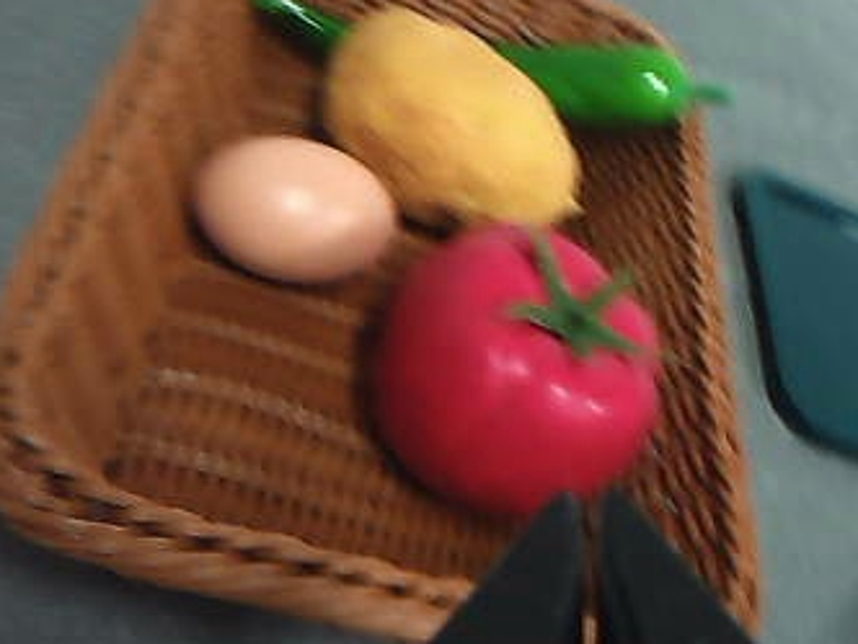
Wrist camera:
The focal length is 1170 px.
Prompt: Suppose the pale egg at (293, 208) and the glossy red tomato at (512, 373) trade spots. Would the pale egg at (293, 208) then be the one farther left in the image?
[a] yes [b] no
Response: b

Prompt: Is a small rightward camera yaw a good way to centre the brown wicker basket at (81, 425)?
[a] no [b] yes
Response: a

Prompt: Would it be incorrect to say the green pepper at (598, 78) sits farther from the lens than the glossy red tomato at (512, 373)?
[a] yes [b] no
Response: b

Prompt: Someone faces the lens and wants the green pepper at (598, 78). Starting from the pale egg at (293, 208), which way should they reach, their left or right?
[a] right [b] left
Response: b

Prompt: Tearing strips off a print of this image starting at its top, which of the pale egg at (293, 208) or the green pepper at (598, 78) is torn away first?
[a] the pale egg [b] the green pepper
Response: b

